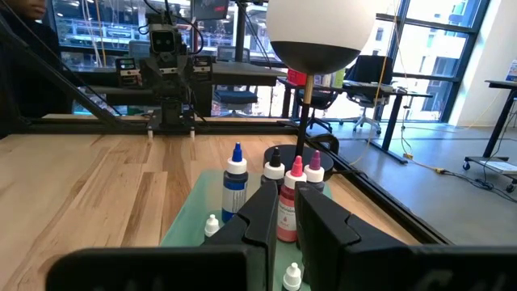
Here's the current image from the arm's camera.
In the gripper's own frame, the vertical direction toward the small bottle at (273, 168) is down.
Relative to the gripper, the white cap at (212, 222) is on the left.
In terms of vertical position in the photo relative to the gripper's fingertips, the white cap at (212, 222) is further down.
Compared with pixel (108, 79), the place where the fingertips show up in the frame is lower.
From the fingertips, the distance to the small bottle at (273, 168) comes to 23.9 cm.
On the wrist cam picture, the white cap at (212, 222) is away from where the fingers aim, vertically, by 14.1 cm down.
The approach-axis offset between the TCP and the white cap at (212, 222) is 16.8 cm.
